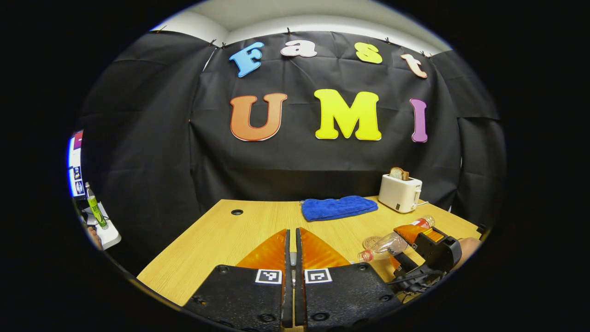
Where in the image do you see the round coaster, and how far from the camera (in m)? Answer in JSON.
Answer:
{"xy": [371, 241], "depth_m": 0.349}

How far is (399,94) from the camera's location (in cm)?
58.4

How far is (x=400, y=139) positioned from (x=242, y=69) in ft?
3.363

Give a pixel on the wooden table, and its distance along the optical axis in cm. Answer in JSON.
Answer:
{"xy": [216, 240], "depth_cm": 35.6}

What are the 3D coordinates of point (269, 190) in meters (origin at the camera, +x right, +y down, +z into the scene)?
(-0.114, 0.119, 0.711)

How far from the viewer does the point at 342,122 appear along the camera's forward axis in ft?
2.123

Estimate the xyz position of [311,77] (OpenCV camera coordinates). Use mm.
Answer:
(102, -558, 638)

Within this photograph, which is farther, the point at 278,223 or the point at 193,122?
the point at 193,122

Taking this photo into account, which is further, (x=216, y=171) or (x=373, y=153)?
(x=216, y=171)

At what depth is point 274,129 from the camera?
0.682 metres

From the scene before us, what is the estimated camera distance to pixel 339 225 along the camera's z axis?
47.5 cm

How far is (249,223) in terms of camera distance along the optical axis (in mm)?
483

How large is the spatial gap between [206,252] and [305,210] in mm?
406

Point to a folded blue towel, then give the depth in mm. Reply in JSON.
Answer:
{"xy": [339, 207], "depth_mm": 564}

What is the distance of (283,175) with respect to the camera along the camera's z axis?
2.268ft

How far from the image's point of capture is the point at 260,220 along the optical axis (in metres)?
0.515

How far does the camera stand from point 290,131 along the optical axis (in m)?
0.679

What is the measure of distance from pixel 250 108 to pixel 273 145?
26.4 centimetres

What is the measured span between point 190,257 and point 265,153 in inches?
22.72

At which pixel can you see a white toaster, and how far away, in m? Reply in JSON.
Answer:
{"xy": [400, 193], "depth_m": 0.491}

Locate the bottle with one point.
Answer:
[392, 243]
